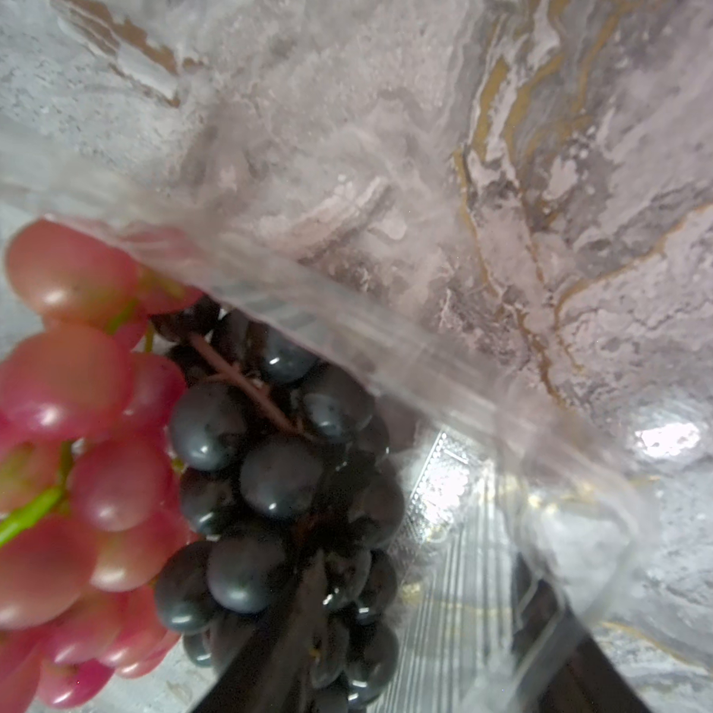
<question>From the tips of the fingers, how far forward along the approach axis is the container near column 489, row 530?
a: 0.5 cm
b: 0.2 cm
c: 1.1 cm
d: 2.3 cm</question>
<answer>d: 2.3 cm</answer>
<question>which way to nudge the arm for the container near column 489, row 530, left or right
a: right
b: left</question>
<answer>a: right</answer>
